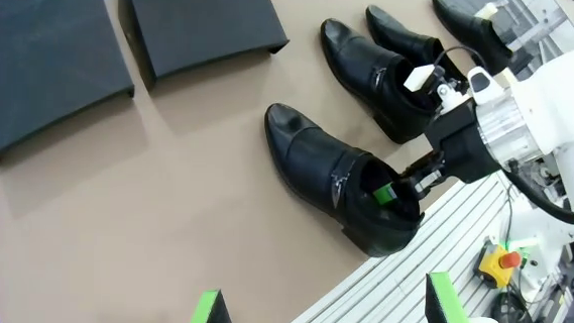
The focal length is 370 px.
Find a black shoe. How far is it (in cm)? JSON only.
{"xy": [336, 176], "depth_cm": 46.0}
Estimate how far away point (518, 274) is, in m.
0.83
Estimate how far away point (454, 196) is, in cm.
85.7
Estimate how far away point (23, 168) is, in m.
0.37
